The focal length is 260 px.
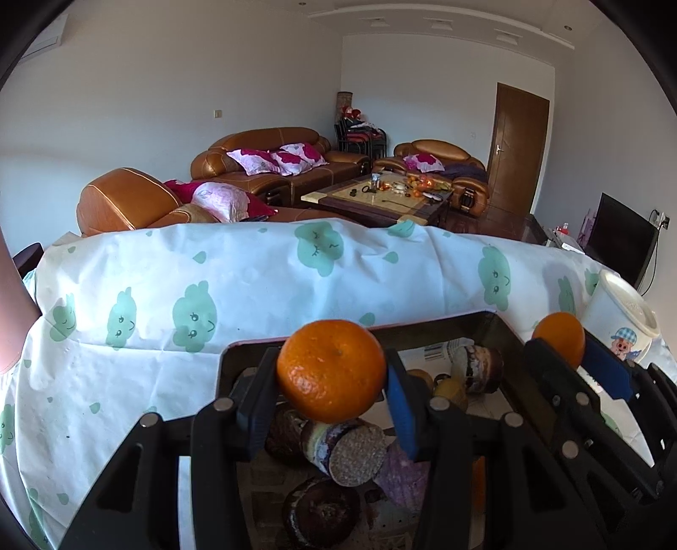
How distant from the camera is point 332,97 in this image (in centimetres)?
345.4

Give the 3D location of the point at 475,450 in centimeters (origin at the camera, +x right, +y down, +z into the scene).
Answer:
(4.6, 5.1, 6.1)

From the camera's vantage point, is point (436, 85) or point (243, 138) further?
point (436, 85)

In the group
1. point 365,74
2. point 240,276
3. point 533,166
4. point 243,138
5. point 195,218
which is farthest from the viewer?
point 365,74

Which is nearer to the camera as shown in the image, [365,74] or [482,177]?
[482,177]

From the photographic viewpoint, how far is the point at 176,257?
0.698 feet

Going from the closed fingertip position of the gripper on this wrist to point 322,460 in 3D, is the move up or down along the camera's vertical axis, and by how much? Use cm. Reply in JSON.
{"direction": "down", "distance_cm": 4.3}

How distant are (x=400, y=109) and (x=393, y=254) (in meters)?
4.364

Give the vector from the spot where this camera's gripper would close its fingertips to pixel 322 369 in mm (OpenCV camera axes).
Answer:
(-3, -5, -39)

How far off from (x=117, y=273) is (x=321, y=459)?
26.6 cm

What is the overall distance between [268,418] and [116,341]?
211mm

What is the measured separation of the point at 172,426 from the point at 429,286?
0.209 m

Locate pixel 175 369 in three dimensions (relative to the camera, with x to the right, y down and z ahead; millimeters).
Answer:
(-122, 63, 170)

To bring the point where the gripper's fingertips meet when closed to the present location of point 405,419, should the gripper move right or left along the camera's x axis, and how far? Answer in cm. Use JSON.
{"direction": "right", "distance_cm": 2.5}

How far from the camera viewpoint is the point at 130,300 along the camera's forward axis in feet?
0.665

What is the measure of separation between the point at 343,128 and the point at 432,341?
164.30 inches

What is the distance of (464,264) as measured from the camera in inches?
8.81

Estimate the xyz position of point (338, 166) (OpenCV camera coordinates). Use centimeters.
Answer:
(8.6, -144.6, 282.3)

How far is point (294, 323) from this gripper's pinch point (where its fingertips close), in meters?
0.086

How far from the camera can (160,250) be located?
0.704ft

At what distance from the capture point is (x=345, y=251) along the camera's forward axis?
0.726 ft

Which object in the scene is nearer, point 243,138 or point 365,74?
point 243,138

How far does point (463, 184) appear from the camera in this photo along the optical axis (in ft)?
8.744

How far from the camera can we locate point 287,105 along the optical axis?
110.37 inches

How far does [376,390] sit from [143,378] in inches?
7.22

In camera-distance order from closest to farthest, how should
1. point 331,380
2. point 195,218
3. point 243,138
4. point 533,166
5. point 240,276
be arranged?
point 331,380 → point 240,276 → point 195,218 → point 243,138 → point 533,166

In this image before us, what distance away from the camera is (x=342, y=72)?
334.3 cm
